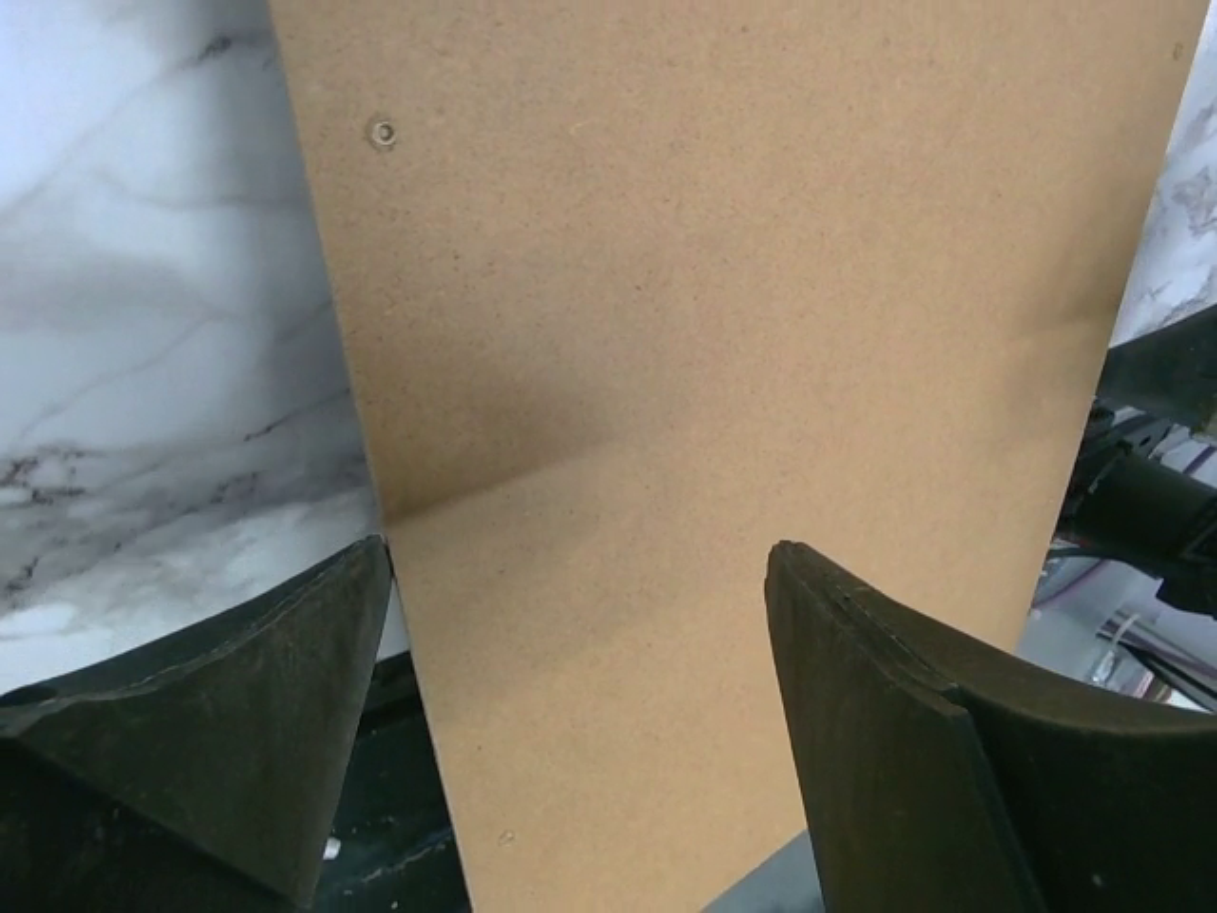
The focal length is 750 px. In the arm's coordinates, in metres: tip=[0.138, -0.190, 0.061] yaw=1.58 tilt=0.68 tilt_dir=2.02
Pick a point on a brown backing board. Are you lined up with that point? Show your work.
Brown backing board: at (712, 280)
Spot straight below the gripper: (512, 492)
Error right in the image ≈ 0.057 m
Error up in the image ≈ 0.035 m
Image right, in the arm's axes = (cos(yaw), sin(yaw)) = (cos(1.58), sin(1.58)) = (-0.009, 1.000)
Image up, in the arm's axes = (-sin(yaw), cos(yaw)) = (-1.000, -0.009)
Move = error right * image right + error up * image up = 0.057 * (-0.009, 1.000) + 0.035 * (-1.000, -0.009) = (-0.036, 0.057) m
Target = tip + move = (0.138, -0.190) + (-0.036, 0.057) = (0.102, -0.133) m
Length of the move = sqrt((-0.036)^2 + 0.057^2) = 0.067 m
Lined up (within 0.02 m)? 0.067 >= 0.02, so no
